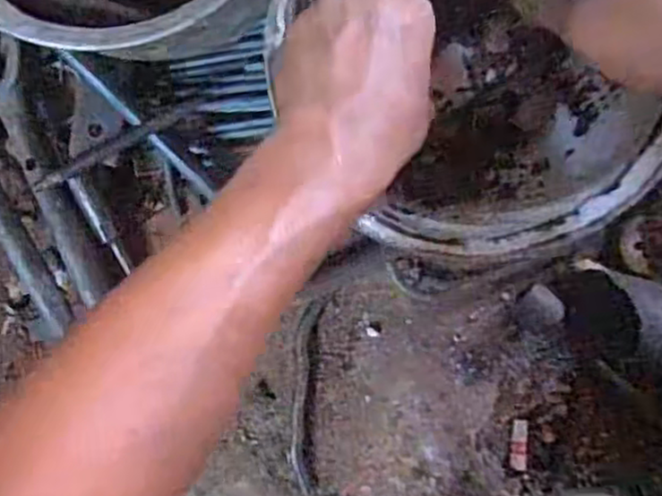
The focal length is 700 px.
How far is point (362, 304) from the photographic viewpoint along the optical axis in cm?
49.5

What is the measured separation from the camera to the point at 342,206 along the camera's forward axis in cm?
30.4

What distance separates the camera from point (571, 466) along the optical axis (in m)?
0.504

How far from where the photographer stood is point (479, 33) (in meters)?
0.460

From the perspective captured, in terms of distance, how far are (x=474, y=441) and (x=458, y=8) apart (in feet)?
0.931

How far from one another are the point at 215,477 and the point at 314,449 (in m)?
0.076

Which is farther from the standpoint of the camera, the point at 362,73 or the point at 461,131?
the point at 461,131

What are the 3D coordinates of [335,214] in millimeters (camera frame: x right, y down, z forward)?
(0, -14, 301)

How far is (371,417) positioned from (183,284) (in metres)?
0.290

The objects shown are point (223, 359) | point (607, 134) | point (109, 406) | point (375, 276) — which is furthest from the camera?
point (375, 276)

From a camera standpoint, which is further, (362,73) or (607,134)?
(607,134)

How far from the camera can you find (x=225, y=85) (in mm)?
487

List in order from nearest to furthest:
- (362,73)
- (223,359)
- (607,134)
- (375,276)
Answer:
(223,359)
(362,73)
(607,134)
(375,276)

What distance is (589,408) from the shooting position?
50.2 centimetres

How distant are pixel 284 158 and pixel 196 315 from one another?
0.297ft

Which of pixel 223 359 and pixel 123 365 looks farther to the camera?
pixel 223 359

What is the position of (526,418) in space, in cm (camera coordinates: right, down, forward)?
(12.6, 11.5, 50.1)

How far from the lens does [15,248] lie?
17.97 inches

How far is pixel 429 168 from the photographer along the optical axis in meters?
0.470

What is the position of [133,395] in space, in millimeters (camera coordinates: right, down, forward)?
(-63, 47, 212)

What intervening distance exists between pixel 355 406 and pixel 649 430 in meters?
0.189

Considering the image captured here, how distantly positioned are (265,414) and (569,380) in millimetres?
204

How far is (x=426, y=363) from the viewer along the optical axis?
1.638 feet
